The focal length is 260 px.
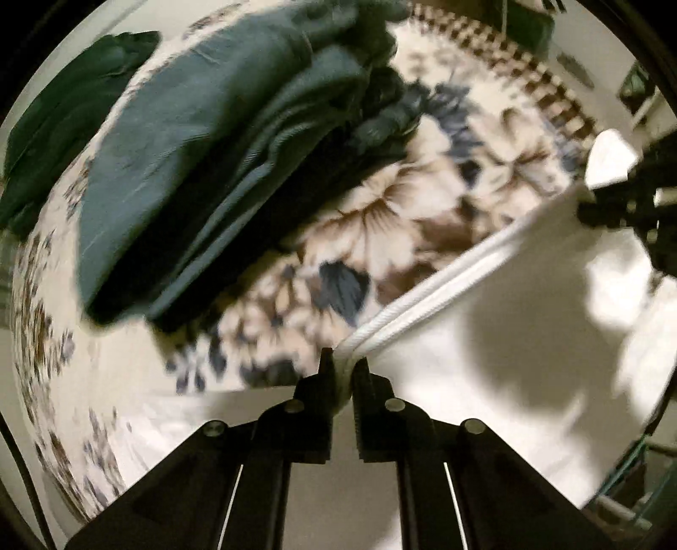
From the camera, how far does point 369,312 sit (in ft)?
0.810

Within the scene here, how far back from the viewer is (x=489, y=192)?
0.801 ft

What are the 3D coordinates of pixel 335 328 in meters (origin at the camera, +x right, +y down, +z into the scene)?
(-0.006, 0.043, 0.249)

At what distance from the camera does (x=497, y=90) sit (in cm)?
25.6

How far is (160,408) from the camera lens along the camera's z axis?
25.6 cm

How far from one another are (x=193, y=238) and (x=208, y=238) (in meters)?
0.011

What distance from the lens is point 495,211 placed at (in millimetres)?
240

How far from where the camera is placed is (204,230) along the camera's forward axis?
156 mm

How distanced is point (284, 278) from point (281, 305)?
0.093ft

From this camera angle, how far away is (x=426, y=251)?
247mm

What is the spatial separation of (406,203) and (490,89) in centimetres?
26.2

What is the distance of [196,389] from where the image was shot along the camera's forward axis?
25.4 centimetres

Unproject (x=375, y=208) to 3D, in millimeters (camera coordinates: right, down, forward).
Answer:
(35, -79, 262)

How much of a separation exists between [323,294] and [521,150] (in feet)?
1.021

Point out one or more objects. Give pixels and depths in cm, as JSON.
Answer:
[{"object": "flowered blanket", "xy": [381, 237], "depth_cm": 25.7}]
